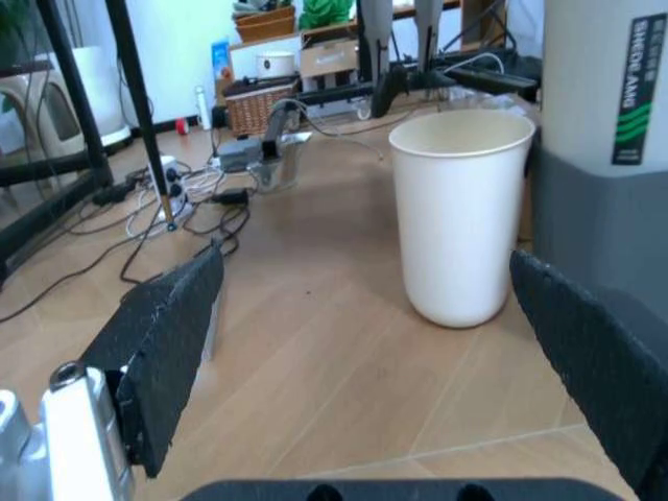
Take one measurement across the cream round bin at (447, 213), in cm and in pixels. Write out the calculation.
Physical size ≈ 18.9 cm
Edge pixels: (396, 205), (517, 225)
Size in the image = √((517 − 396)² + (225 − 205)²) = 123 px
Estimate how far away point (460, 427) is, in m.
0.464
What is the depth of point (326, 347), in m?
0.621
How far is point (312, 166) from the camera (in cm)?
141.2
